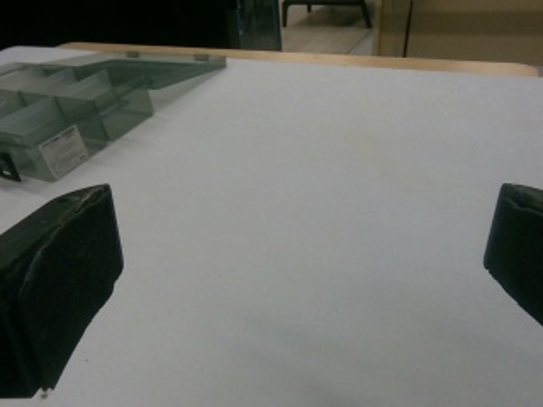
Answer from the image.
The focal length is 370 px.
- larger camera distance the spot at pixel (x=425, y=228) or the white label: The white label
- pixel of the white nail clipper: Can't see any white nail clipper
